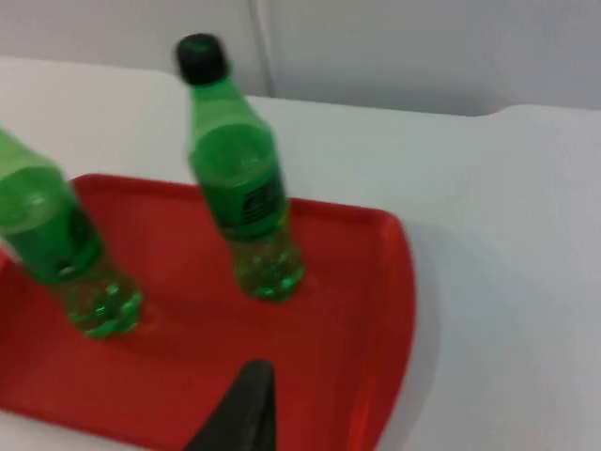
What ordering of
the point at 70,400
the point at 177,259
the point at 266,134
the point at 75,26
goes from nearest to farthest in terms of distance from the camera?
the point at 266,134, the point at 70,400, the point at 177,259, the point at 75,26

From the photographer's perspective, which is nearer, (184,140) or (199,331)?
(199,331)

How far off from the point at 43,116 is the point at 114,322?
0.35m

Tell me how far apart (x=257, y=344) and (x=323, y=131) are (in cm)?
26.8

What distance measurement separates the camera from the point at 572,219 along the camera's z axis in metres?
0.52

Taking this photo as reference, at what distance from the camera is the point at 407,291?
1.564ft

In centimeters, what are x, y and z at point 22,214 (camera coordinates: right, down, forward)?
(-17.6, -1.7, 36.7)

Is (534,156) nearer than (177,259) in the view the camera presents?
No

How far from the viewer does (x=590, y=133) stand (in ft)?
1.92

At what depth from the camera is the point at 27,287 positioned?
0.53m

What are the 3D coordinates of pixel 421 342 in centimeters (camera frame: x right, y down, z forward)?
(9.8, 8.1, 46.0)

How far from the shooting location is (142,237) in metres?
0.56

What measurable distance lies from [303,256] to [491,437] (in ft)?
0.70

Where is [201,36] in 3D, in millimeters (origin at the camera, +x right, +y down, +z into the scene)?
(-56, -118, 330)

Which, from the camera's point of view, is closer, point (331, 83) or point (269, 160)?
point (269, 160)

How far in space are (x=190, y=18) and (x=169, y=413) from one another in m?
0.44

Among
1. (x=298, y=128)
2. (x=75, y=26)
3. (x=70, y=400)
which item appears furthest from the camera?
(x=75, y=26)

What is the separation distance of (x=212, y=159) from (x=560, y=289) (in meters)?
0.31

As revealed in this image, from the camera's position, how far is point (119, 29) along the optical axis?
69.6 centimetres

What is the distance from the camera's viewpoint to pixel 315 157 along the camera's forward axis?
60.6 centimetres

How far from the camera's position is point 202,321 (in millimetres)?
492

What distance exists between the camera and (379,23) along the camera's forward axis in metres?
0.59

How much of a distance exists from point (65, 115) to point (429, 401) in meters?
0.54
